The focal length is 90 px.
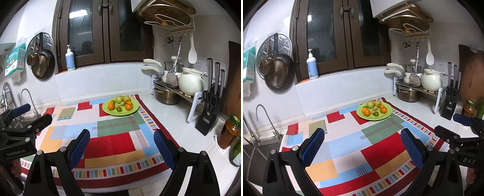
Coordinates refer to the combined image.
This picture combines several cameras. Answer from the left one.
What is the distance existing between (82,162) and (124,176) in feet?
0.49

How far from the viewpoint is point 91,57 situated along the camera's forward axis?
0.58 meters

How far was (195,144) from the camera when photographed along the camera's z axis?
26.9 cm

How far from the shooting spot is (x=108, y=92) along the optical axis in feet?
2.18

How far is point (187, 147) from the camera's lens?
26.8cm

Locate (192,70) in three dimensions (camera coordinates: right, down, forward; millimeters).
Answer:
(327, -153, 318)

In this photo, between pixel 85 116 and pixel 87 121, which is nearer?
pixel 87 121

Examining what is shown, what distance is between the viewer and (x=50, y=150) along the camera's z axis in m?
0.27

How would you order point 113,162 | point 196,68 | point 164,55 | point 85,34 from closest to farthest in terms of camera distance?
point 113,162, point 196,68, point 85,34, point 164,55

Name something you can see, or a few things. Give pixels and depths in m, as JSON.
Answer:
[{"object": "plate", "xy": [133, 110], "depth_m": 0.503}, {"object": "fruit", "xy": [122, 103], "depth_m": 0.574}]

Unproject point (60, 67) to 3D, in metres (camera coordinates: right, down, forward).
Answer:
(-0.466, -0.277, 0.547)

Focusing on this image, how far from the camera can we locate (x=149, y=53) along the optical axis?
2.151 ft

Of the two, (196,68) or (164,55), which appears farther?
(164,55)

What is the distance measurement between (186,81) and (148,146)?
0.34 metres

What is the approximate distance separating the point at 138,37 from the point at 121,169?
0.81 metres

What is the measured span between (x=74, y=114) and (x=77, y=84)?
21.0cm

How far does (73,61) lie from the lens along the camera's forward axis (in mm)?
525

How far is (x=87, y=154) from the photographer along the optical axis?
0.924 ft
